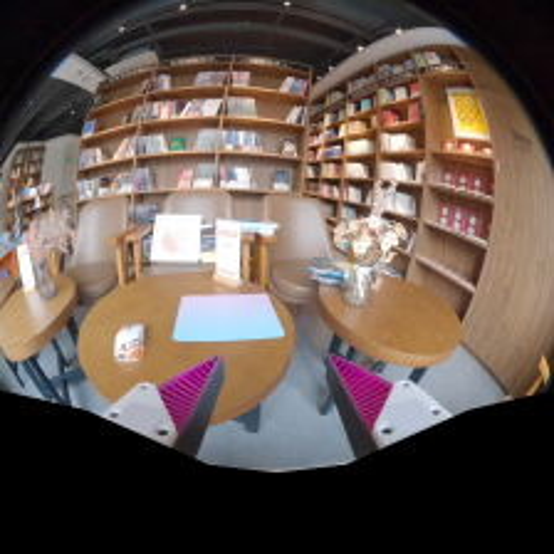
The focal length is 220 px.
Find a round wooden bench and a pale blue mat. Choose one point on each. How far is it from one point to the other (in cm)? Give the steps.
Round wooden bench: pixel (112, 372), depth ≈ 30.0 cm
Pale blue mat: pixel (228, 317), depth ≈ 54.1 cm
Difference across the image ≈ 22.1 cm
Depth difference = 54.1 - 30.0 = 24.1 cm
Total distance = √(difference across the image² + depth difference²) = √(22.1² + 24.1²) = 32.7 cm
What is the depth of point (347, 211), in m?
3.063
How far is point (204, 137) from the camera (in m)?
1.649
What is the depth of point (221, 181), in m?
1.881
